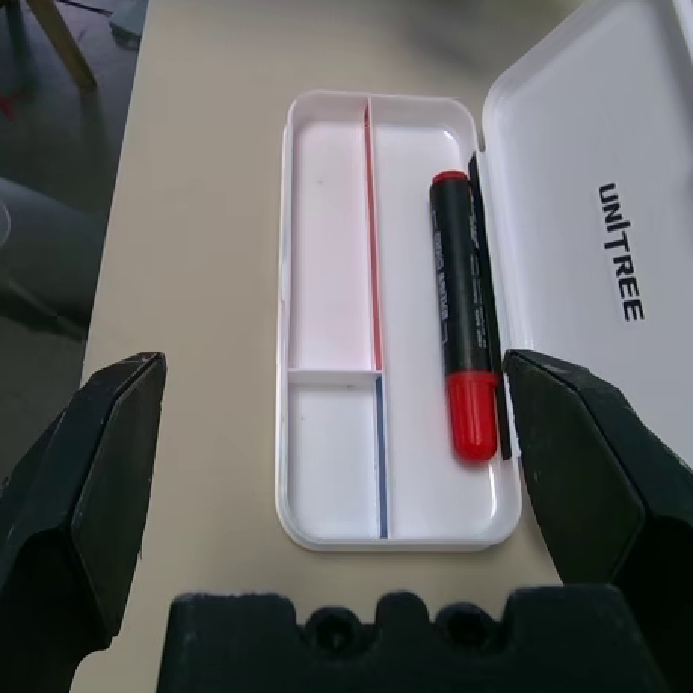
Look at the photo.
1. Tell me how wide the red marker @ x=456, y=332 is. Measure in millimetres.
Just about 18 millimetres.
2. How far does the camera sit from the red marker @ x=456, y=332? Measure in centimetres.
I'd estimate 23.3 centimetres.
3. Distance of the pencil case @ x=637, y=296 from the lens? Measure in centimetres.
Approximately 19.5 centimetres.
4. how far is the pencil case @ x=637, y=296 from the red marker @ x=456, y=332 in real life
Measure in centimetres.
Close to 6.4 centimetres.
